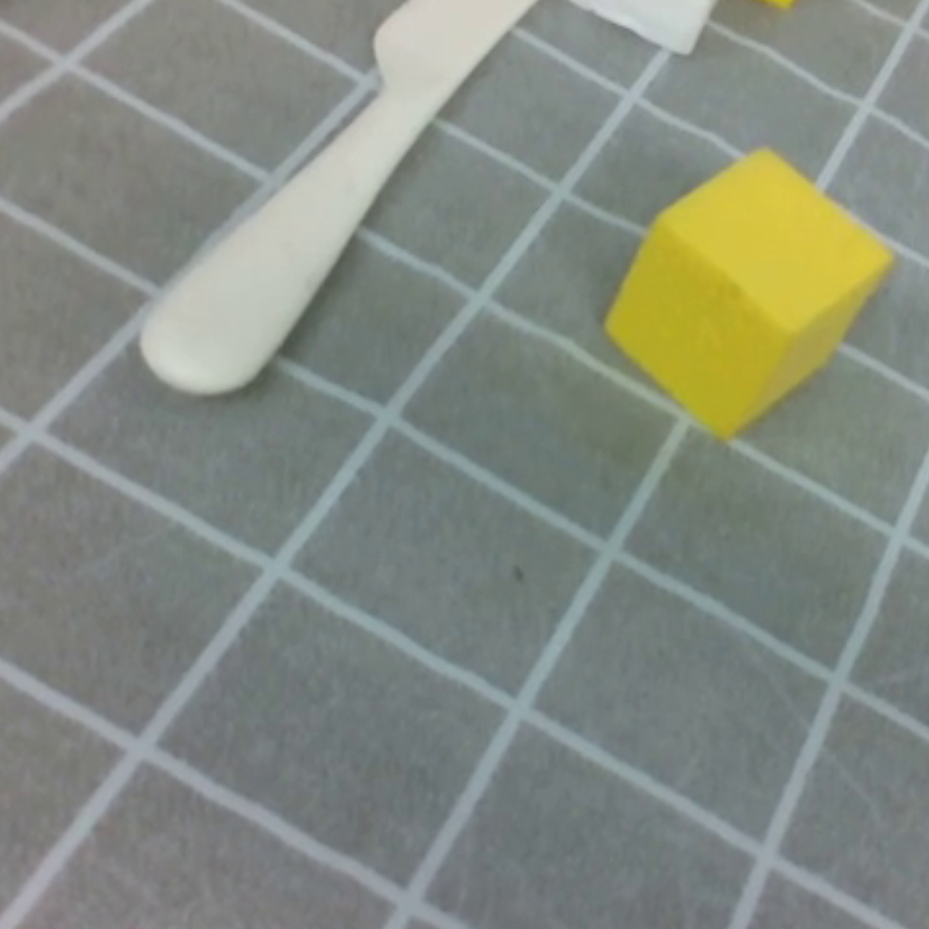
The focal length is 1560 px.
* **the yellow cube at (750, 284) grasp width (centimeters):** 4.8
* **camera-to-cream-white knife at (235, 304) distance (centimeters):** 28.5
